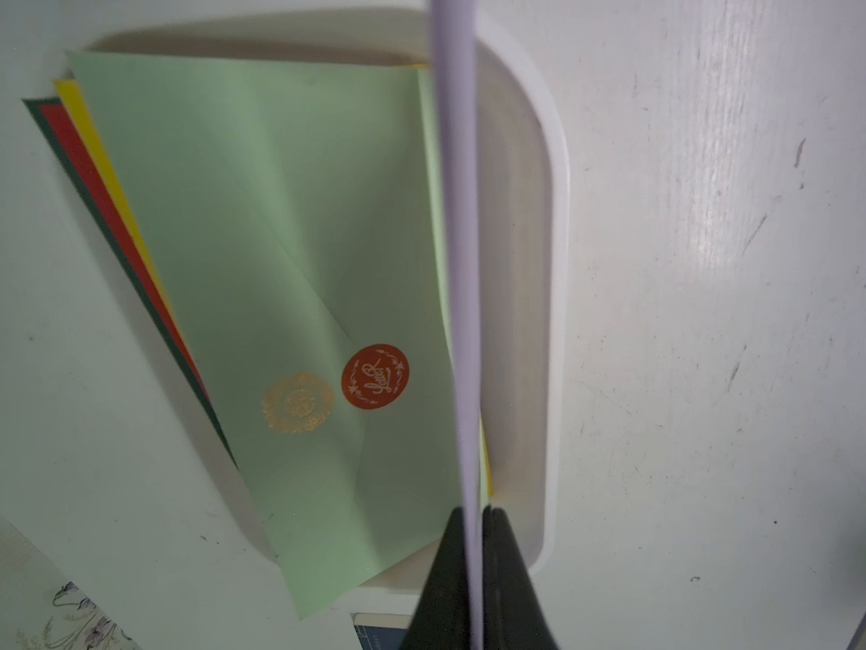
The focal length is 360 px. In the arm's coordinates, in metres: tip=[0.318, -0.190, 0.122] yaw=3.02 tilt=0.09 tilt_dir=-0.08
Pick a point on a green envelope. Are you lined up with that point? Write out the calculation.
Green envelope: pixel (265, 254)
Where the gripper would land: (504, 318)
Offset right in the image ≈ -0.074 m
Offset up in the image ≈ 0.053 m
Image right, in the arm's axes = (cos(yaw), sin(yaw)) = (cos(3.02), sin(3.02)) = (-0.993, 0.121)
Image up, in the arm's axes = (-sin(yaw), cos(yaw)) = (-0.121, -0.993)
Move = offset right × image right + offset up × image up = -0.074 × (-0.993, 0.121) + 0.053 × (-0.121, -0.993) = (0.067, -0.062) m
Goal = tip + move = (0.318, -0.190) + (0.067, -0.062) = (0.385, -0.252) m
Length of the move = √(0.067² + (-0.062)²) = 0.091 m
Lined up (within 0.02 m)? 0.091 ≥ 0.02, so no
